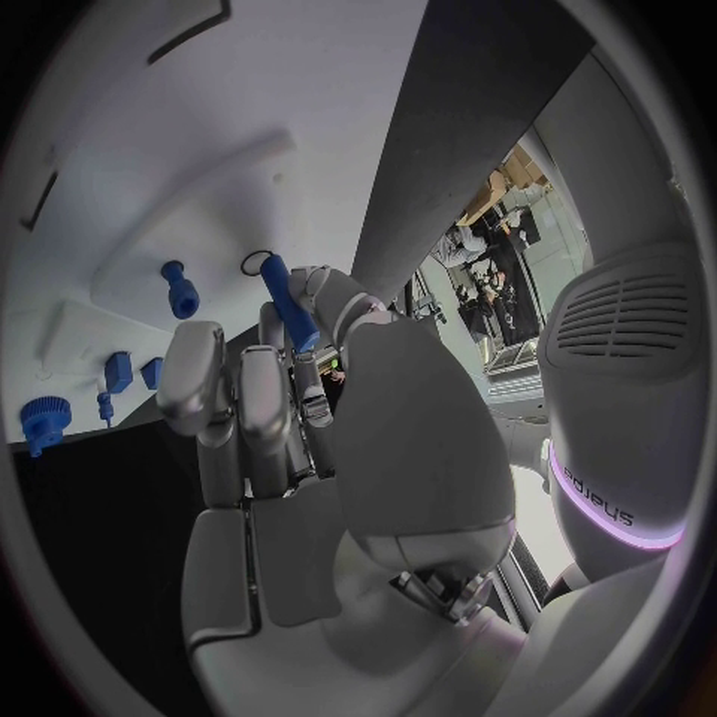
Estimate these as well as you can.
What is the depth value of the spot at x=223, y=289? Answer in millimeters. 117 millimeters.
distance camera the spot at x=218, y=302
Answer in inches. 4.9 inches.
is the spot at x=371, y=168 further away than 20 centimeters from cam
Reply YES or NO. NO.
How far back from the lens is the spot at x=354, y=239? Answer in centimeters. 16.4 centimeters.
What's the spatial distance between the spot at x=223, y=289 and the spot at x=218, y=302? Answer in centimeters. 1.4 centimeters.
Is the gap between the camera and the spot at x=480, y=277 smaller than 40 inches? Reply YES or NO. NO.
